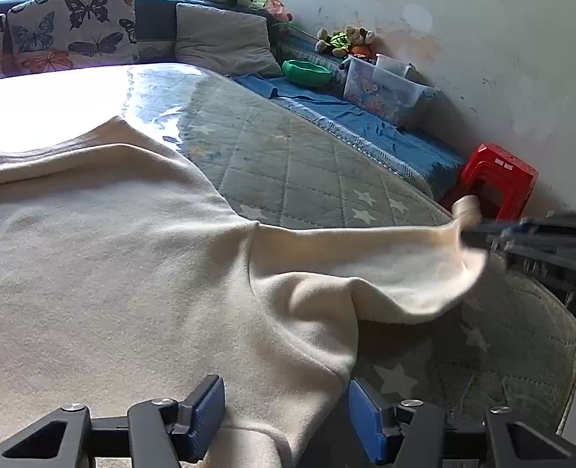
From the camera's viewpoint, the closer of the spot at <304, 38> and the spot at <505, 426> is the spot at <505, 426>.
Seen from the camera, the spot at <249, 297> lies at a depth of 20.8 cm.
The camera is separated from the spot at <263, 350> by 17.9 cm.
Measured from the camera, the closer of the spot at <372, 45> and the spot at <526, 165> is the spot at <526, 165>.
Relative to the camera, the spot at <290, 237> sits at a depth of 25.4 cm.
